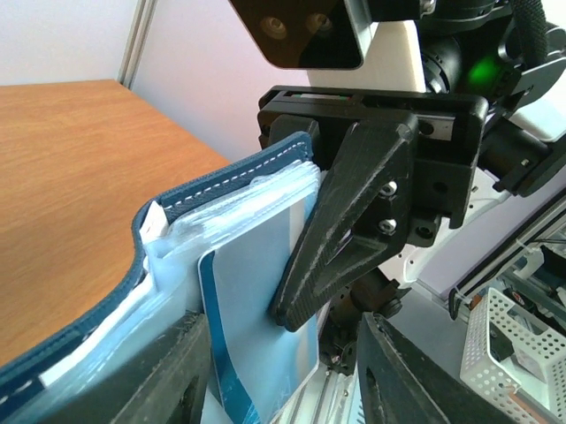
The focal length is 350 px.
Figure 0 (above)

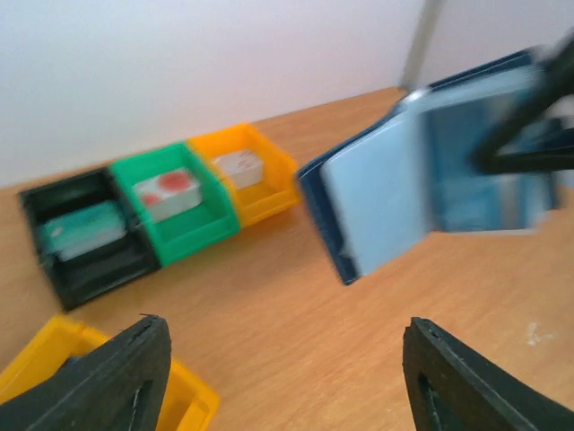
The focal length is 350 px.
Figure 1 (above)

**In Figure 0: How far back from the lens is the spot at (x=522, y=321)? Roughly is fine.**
I'd estimate 0.80 m.

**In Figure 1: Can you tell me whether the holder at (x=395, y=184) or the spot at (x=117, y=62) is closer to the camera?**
That would be the holder at (x=395, y=184).

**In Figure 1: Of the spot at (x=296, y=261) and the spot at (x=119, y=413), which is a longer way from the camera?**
The spot at (x=296, y=261) is more distant.

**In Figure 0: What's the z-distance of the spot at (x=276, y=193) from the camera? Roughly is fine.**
About 0.11 m from the camera.

